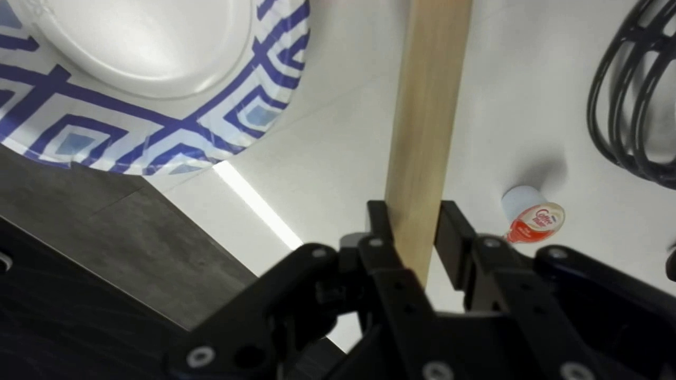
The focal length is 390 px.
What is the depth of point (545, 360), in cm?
7.2
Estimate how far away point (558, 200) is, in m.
0.28
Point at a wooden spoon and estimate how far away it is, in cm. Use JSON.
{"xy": [429, 105], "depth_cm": 14.3}
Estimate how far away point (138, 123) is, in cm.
19.1
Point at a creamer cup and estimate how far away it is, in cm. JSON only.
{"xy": [533, 221], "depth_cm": 25.0}
